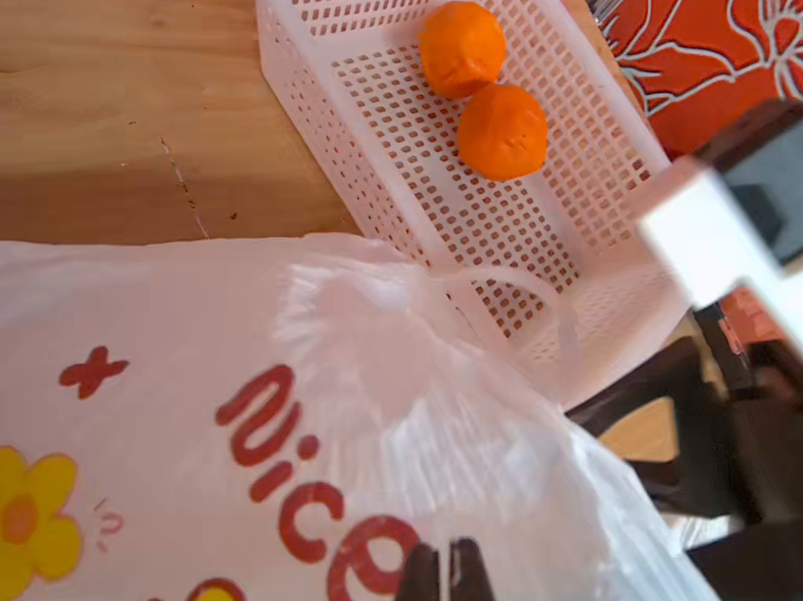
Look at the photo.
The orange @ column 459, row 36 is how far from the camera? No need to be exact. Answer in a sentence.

It's 17in away.

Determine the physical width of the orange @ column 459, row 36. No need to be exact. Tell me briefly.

About 3in across.

